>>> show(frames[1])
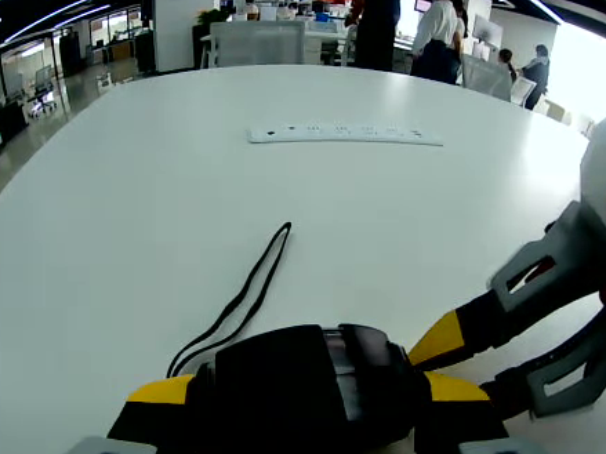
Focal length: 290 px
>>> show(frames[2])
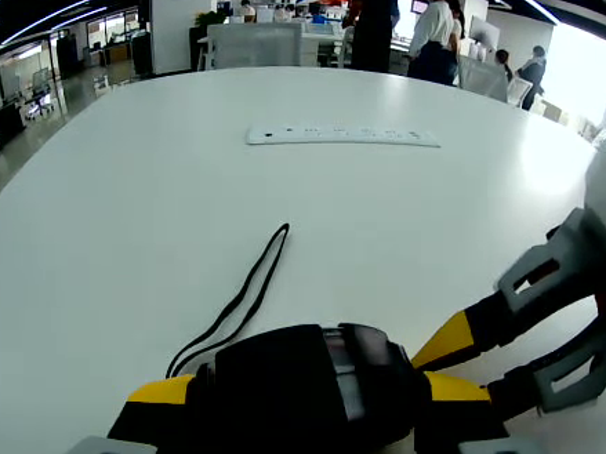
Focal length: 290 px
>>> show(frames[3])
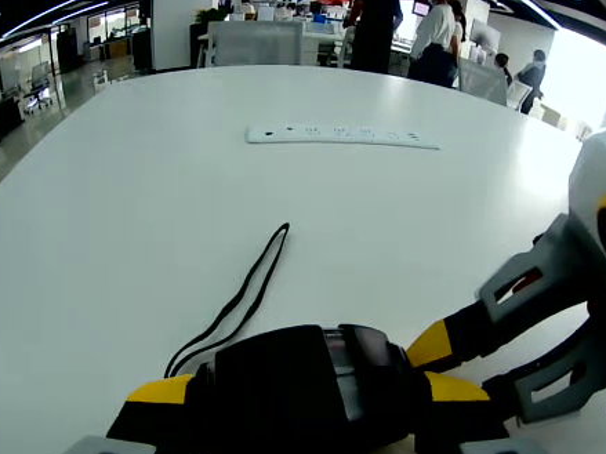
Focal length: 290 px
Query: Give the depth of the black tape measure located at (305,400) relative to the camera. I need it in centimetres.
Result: 6.6 centimeters.
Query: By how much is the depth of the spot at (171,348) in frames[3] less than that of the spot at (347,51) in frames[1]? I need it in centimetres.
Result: 243.2 centimeters.
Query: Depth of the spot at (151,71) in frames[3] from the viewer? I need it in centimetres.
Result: 399.8 centimeters.
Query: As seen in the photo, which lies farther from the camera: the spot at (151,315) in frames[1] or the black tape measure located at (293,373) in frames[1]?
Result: The spot at (151,315) in frames[1].
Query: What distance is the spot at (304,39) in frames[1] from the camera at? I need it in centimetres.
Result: 127.8 centimeters.
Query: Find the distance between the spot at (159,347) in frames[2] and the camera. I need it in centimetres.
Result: 15.4 centimeters.
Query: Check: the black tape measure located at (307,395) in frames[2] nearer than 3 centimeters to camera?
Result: Nope.
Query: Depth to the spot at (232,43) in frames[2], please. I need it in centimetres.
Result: 124.2 centimeters.
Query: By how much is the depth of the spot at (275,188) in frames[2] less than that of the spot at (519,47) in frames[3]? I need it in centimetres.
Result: 349.8 centimeters.
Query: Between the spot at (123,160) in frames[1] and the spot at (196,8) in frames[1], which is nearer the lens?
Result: The spot at (123,160) in frames[1].
